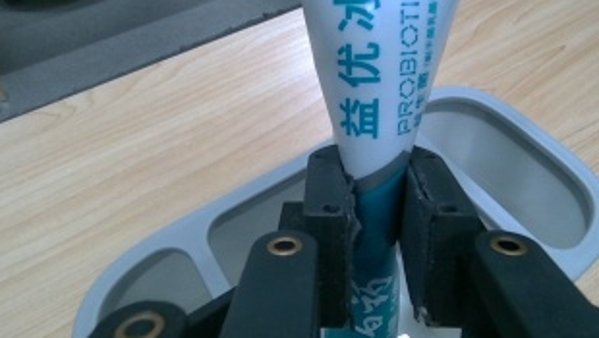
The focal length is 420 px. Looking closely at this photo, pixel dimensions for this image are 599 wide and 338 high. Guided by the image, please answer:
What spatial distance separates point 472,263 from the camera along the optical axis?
71 millimetres

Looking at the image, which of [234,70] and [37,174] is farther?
[234,70]

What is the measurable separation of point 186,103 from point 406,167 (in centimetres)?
26.3

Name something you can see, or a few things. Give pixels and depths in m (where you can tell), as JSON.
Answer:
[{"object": "white holder", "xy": [538, 165], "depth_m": 0.140}, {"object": "toothpaste tube", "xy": [393, 49]}]

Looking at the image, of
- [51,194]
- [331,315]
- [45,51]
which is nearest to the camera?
[331,315]

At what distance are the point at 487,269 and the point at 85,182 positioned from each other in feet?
0.91

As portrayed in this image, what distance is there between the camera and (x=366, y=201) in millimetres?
91

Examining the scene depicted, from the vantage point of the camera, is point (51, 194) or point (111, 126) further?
point (111, 126)

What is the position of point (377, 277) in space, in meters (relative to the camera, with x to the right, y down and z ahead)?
(0.018, 0.024, 0.094)

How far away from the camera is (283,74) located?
339mm

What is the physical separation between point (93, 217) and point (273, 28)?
0.719 ft

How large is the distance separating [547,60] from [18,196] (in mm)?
402

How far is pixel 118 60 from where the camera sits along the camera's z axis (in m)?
1.33

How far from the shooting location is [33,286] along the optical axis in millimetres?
242

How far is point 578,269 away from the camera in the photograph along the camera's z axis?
108 mm

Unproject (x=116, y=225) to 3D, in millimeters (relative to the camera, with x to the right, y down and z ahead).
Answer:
(-110, 34, 263)

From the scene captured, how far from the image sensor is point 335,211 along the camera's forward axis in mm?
80

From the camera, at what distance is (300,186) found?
13.6 cm
